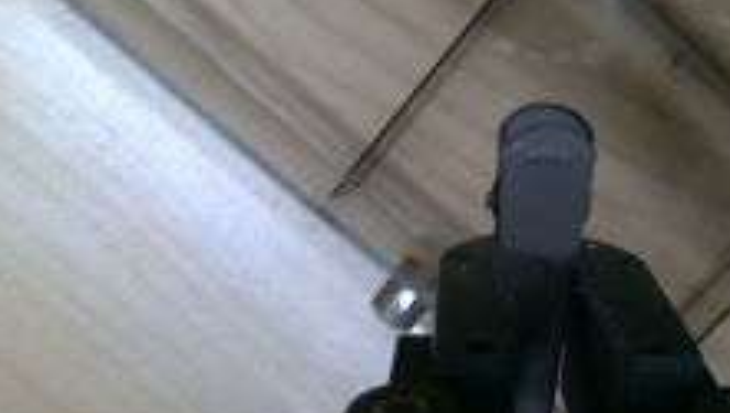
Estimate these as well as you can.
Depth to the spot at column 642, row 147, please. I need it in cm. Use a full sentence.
The spot at column 642, row 147 is at a depth of 14.4 cm.
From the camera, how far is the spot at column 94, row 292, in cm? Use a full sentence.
In camera coordinates, the spot at column 94, row 292 has a depth of 17.2 cm.
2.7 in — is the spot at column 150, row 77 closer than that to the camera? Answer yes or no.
no
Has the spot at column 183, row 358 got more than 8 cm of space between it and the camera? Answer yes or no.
yes
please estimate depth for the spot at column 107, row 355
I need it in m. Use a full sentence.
From the lens, the spot at column 107, row 355 is about 0.174 m away.
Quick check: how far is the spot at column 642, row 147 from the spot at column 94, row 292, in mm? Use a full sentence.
From the spot at column 642, row 147 to the spot at column 94, row 292 it is 125 mm.
